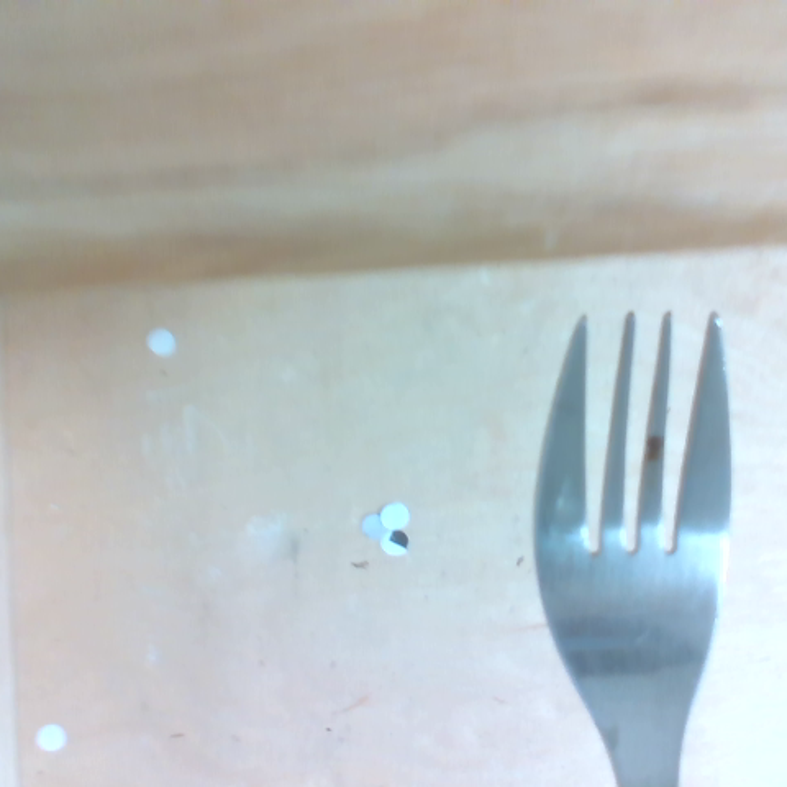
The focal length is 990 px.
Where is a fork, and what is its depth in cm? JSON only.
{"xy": [632, 615], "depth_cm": 31.8}
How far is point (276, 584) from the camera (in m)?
0.316
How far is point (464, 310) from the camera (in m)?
0.320
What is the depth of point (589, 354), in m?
0.320
